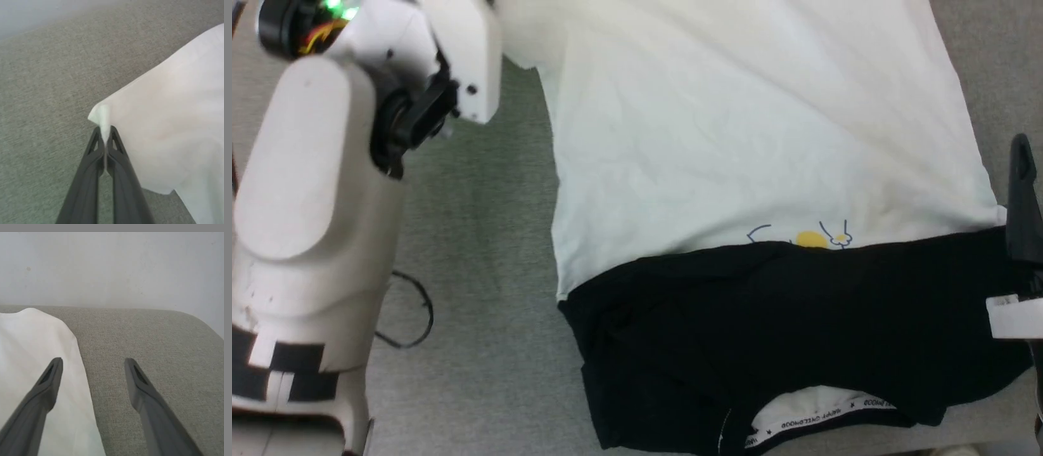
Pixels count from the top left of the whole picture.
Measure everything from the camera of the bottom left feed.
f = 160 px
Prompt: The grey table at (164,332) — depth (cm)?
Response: Its depth is about 32.0 cm.

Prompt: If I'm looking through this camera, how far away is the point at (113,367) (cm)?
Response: It's 22.0 cm away.

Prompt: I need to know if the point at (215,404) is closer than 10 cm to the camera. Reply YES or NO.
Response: NO.

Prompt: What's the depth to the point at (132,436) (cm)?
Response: About 15.9 cm from the camera.

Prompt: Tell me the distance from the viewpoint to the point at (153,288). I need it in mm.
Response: Around 486 mm.

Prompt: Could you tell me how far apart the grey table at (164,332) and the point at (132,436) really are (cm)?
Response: Estimated: 21.1 cm.

